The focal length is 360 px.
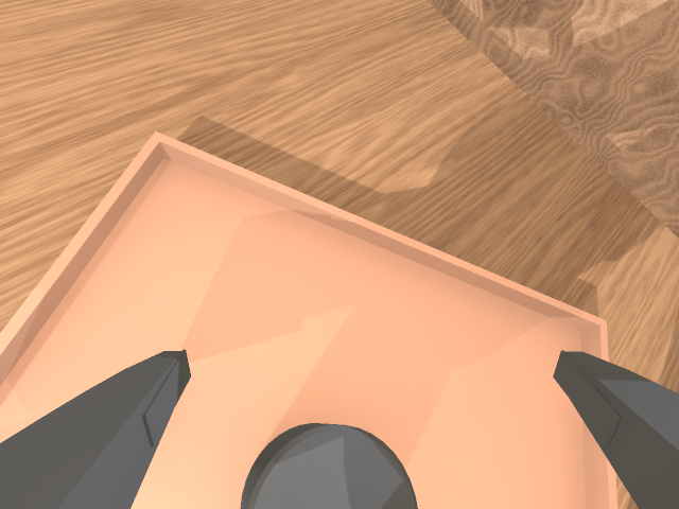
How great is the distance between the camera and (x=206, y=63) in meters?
0.165

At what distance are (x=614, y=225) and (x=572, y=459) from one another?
127 mm

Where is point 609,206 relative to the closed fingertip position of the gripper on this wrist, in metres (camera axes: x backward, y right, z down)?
(-0.099, 0.140, -0.057)

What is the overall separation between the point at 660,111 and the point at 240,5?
17.65 inches

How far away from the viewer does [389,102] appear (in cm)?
18.7

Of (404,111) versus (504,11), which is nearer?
(404,111)

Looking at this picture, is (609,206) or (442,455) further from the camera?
(609,206)

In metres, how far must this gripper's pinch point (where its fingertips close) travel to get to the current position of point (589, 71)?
0.485

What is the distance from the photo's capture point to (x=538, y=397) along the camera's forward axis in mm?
138

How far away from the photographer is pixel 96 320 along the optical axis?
0.109m

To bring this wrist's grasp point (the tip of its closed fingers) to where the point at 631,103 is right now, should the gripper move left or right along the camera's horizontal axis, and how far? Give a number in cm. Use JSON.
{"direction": "right", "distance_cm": 31.7}

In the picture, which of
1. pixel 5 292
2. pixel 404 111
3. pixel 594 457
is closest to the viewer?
pixel 5 292

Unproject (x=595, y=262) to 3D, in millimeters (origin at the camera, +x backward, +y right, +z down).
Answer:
(-180, 127, 4)

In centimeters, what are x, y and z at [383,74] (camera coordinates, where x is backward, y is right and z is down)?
(-19.4, 2.4, -9.6)

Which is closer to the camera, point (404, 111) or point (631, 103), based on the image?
point (404, 111)

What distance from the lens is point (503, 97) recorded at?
0.215m

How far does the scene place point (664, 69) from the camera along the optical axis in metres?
0.370

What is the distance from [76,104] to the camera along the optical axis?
0.139 metres

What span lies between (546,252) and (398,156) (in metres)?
0.085

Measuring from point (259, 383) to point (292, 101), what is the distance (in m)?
0.125

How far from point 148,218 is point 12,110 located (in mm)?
66

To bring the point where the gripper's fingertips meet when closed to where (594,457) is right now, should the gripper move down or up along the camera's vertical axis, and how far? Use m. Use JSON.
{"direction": "down", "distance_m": 0.042}

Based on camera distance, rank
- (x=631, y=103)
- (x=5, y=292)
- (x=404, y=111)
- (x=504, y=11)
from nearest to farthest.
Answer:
(x=5, y=292) → (x=404, y=111) → (x=631, y=103) → (x=504, y=11)

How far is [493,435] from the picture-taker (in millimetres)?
128

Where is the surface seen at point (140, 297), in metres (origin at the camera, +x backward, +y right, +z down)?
(-0.115, -0.063, 0.014)

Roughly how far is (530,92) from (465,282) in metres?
0.440

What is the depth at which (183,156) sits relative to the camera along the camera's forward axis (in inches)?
5.21
